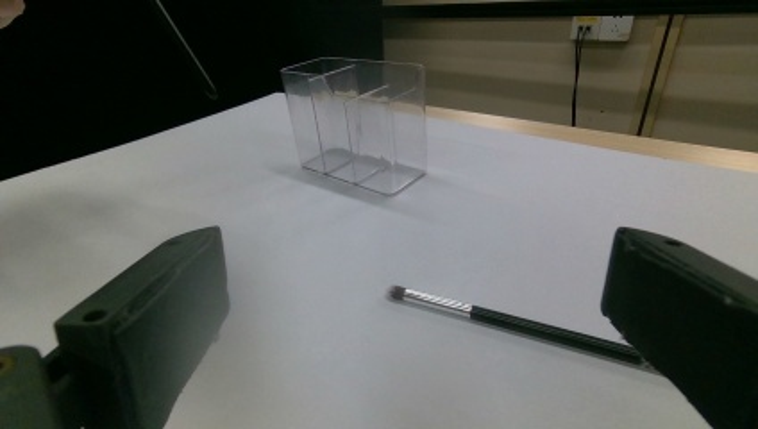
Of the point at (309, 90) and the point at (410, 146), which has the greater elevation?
the point at (309, 90)
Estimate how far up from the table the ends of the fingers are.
10.4 cm
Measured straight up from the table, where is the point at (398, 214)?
0.0 cm
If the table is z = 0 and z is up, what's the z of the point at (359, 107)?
7.7 cm
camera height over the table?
17.0 cm
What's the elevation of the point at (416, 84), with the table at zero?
8.7 cm
